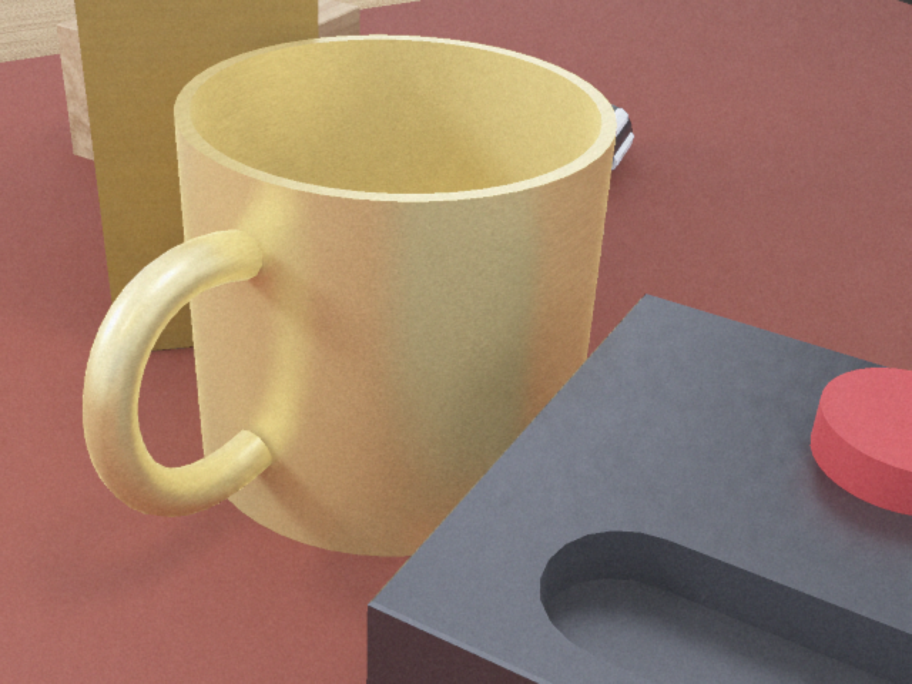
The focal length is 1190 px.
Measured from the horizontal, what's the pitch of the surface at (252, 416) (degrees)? 90 degrees
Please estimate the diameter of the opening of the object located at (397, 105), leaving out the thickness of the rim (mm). 88mm
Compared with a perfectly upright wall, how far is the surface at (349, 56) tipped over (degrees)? 0 degrees
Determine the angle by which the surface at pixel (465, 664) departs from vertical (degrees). 0 degrees
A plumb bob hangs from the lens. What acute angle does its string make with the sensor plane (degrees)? 32 degrees
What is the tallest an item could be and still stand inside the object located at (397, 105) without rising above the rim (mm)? 80mm
